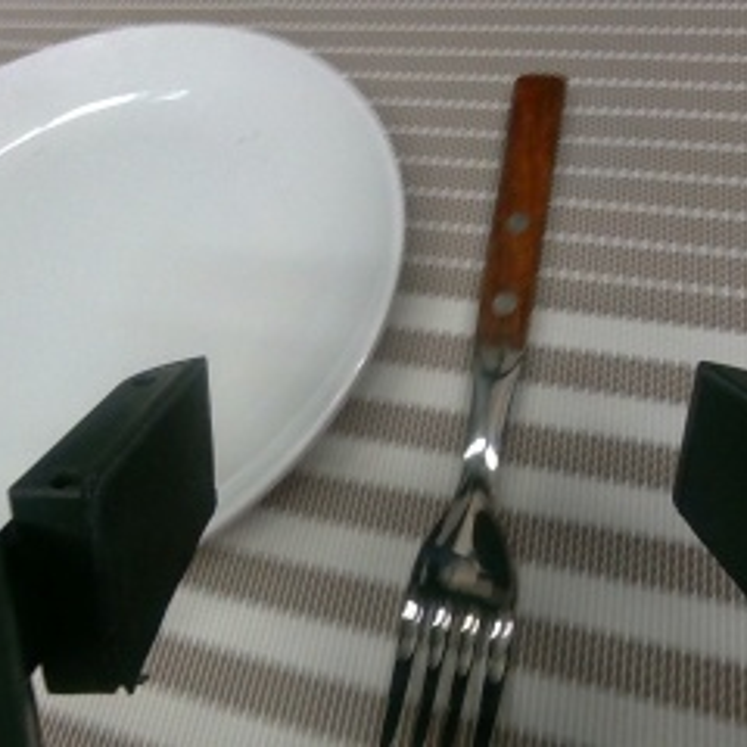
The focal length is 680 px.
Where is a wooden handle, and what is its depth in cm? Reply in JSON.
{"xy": [536, 91], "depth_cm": 20.8}
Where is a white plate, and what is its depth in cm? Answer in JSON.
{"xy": [126, 213], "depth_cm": 22.0}
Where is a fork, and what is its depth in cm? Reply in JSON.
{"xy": [459, 602], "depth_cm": 15.0}
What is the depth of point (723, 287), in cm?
17.7
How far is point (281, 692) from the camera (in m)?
0.150
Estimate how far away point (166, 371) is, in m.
0.092
